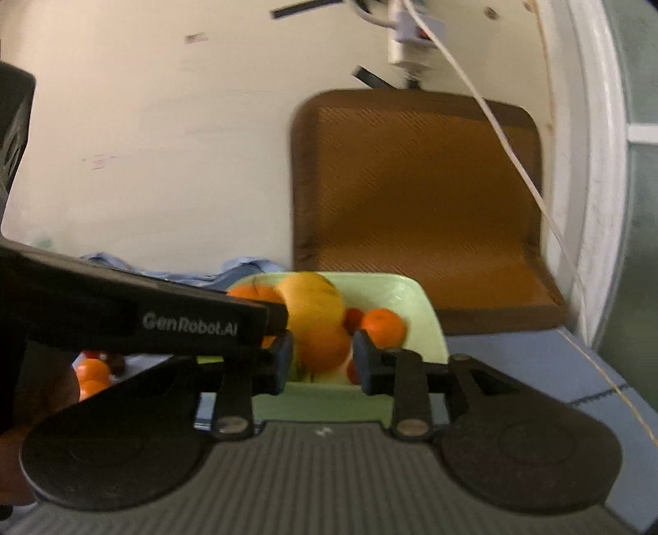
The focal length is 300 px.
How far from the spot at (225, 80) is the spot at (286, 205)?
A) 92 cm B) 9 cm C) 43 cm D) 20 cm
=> D) 20 cm
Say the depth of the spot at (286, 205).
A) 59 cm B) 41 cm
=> B) 41 cm
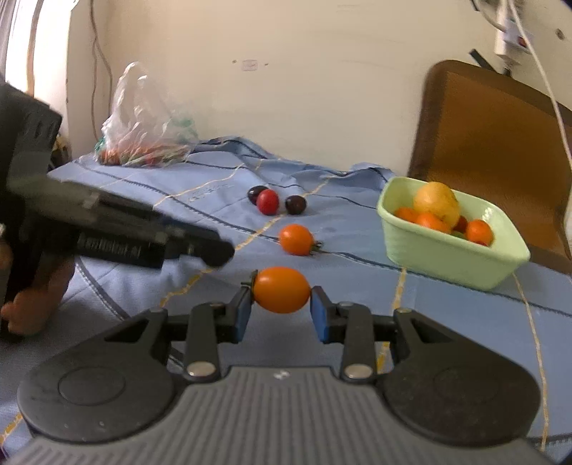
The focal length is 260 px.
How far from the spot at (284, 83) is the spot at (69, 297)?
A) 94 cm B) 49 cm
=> B) 49 cm
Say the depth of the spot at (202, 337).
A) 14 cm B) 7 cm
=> B) 7 cm
